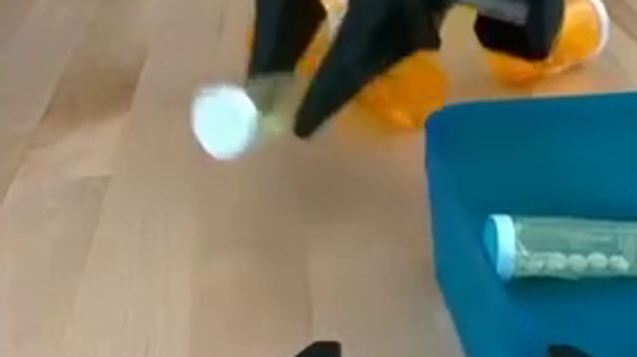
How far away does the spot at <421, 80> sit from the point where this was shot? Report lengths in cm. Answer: 40.7 centimeters
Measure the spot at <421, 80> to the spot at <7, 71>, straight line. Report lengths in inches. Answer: 10.3 inches
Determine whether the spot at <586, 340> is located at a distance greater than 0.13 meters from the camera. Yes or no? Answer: Yes
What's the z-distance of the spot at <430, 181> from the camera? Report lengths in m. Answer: 0.267 meters
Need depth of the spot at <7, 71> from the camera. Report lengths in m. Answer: 0.481 meters
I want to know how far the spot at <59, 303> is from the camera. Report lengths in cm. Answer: 29.5 centimeters
